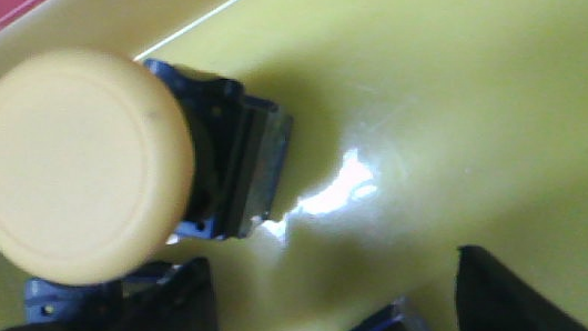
Horizontal and vertical move so the jaws point at the yellow tray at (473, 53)?
Correction is 0.036 metres to the right and 0.041 metres up.
Quick check: fingertips to the yellow tray, along the approach axis, how far?
Roughly 0.054 metres.
In tool terms, how much left/right and up/down until the tool tip points at the yellow cap at (85, 147)?
I'd say 0.042 metres to the left and 0.040 metres up.
